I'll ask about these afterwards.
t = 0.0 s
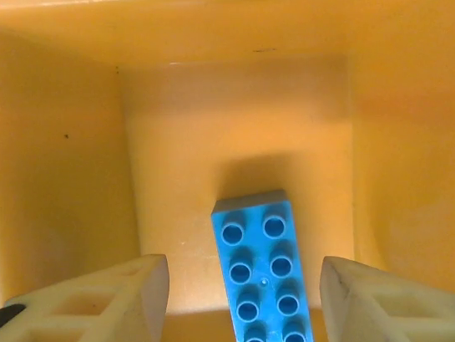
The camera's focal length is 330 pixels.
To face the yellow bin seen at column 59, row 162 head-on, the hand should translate 54 mm left and 27 mm up.
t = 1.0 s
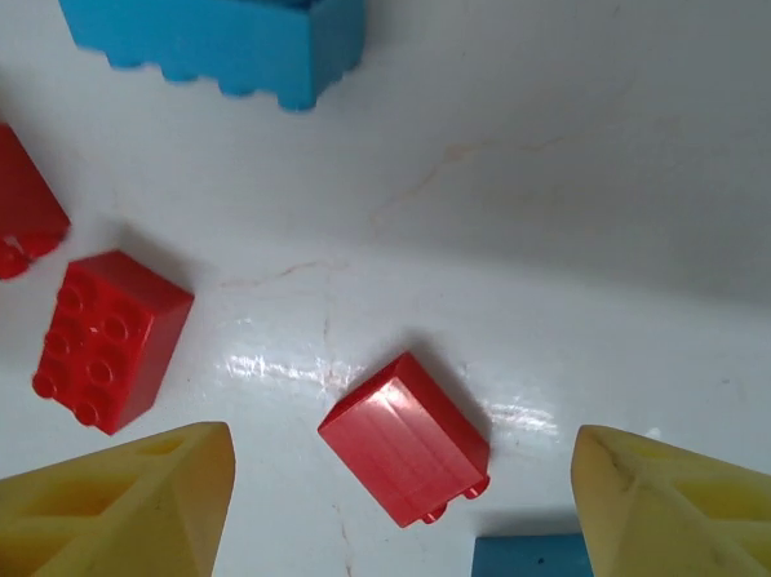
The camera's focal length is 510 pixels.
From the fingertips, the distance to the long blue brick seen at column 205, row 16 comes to 96 mm.
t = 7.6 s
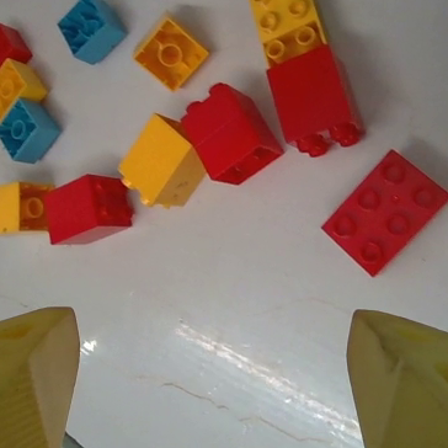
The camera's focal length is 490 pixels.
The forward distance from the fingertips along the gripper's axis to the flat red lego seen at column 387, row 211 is 108 mm.
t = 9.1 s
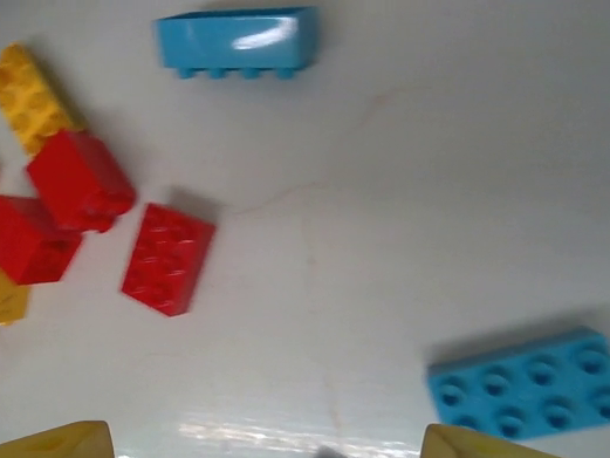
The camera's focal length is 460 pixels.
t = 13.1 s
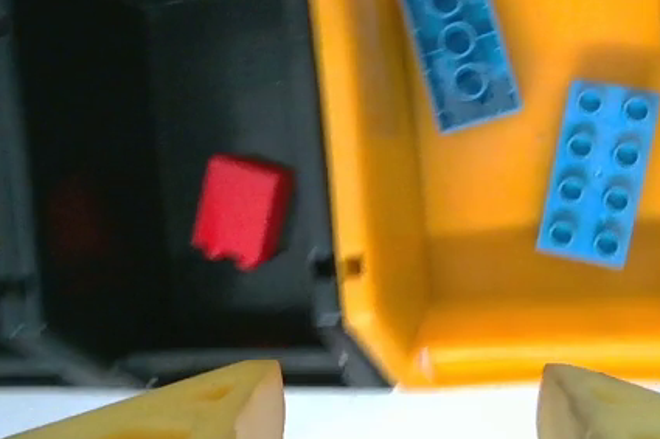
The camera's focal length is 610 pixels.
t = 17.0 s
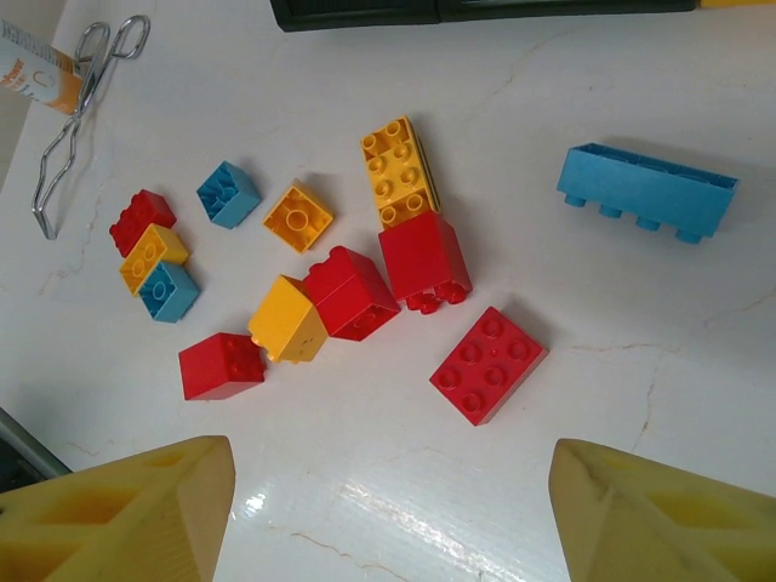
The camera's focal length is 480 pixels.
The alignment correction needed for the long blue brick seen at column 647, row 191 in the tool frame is 102 mm right and 23 mm up.
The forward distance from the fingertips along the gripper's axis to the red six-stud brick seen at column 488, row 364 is 115 mm.
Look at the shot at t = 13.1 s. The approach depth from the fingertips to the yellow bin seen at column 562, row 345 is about 84 mm.
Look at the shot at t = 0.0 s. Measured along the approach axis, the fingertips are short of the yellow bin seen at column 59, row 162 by 14 mm.
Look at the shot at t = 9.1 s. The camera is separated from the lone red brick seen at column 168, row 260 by 218 mm.
